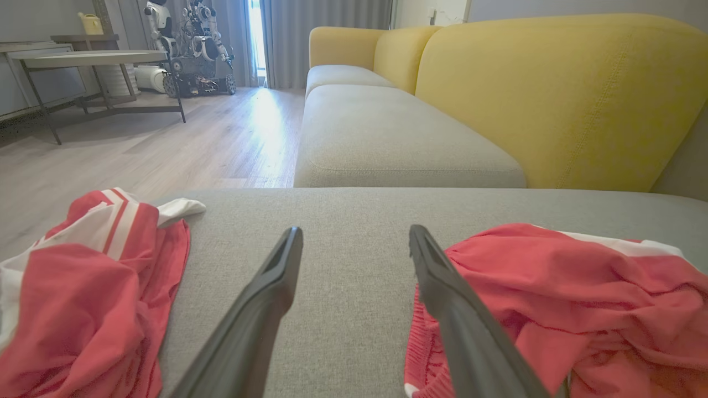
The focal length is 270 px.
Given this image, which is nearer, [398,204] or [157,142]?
[398,204]

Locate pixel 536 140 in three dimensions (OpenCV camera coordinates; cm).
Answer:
(46.6, -18.2, 68.0)

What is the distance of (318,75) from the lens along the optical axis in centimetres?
193.5

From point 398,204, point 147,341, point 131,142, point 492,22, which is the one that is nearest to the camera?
point 147,341

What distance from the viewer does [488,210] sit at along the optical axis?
376 mm

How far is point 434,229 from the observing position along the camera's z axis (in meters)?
0.326

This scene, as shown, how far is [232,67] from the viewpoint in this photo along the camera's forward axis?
2942 millimetres

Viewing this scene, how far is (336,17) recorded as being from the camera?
3.178 meters

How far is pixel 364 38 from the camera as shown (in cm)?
250.4

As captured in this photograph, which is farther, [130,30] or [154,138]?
[130,30]

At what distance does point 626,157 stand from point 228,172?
1426mm

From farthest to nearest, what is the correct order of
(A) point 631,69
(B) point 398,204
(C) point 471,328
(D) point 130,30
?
(D) point 130,30, (A) point 631,69, (B) point 398,204, (C) point 471,328

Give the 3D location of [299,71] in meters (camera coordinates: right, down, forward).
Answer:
(-0.699, -1.789, 3.411)

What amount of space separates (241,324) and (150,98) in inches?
136.51

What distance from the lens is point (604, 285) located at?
0.587ft

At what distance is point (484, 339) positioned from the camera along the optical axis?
0.060 meters

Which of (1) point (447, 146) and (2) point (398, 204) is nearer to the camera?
(2) point (398, 204)

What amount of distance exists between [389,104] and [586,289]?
3.259 ft

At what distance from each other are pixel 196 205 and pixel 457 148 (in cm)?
58.7

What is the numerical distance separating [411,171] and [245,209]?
380 mm

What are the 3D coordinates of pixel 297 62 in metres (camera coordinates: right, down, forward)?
(-0.710, -1.876, 3.359)

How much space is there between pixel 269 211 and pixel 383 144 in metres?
0.393

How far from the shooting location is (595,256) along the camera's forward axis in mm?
183
